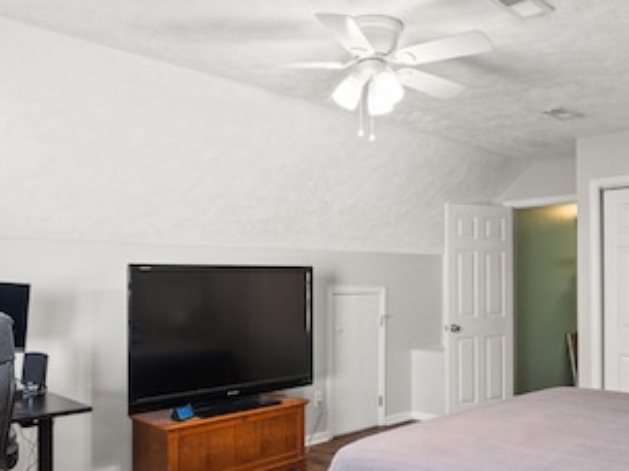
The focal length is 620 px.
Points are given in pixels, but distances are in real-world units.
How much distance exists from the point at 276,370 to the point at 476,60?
241 centimetres

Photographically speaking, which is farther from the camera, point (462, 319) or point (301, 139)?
point (462, 319)

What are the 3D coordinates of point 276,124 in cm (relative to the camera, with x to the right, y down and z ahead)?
(-24, -70, 402)

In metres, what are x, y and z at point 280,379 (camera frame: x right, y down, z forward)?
(-0.23, 1.02, 4.34)

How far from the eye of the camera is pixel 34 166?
3317mm

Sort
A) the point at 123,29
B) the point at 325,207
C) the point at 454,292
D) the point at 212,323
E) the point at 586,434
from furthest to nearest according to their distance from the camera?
the point at 454,292, the point at 325,207, the point at 212,323, the point at 123,29, the point at 586,434

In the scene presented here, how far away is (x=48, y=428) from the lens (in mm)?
3078

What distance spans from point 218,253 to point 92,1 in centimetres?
206

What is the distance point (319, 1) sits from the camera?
2.59 m

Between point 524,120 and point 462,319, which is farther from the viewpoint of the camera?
point 462,319

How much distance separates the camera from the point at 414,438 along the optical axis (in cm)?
227

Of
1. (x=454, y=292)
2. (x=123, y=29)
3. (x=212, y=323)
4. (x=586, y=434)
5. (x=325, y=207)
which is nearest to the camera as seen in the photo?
(x=586, y=434)

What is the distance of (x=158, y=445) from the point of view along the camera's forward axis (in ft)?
11.9

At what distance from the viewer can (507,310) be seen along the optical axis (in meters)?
6.04

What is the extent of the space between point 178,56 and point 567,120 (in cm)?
279

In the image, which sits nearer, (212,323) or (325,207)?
(212,323)

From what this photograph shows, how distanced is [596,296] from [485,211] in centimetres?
141

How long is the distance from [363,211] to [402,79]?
2223 millimetres

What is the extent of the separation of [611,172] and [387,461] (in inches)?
142

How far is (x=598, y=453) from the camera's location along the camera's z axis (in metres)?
2.10

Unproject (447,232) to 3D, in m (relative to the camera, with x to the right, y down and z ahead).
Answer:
(1.23, -0.02, 5.68)

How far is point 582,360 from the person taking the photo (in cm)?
484

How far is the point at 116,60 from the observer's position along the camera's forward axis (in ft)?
10.5
